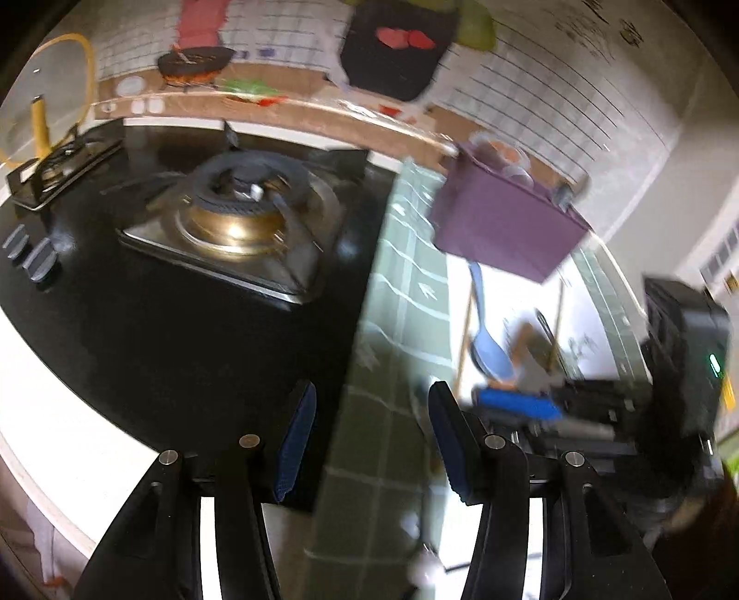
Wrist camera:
<question>Please tell me whether the point at <235, 210> or the point at <348, 194> is farther from the camera.</question>
<answer>The point at <348, 194>.</answer>
<question>Depth comparison between the point at <419, 227> and the point at <218, 428>: which is farther?</question>
<answer>The point at <419, 227>.</answer>
<question>So which is further, the point at <431, 290> or the black gas stove @ <231, 221>?</question>
<answer>The point at <431, 290>.</answer>
<question>Find the distance between the point at <318, 522> and the camera. Answer in cm. A rough figure will do. Don't use digits.</question>
<answer>Eleven centimetres.</answer>
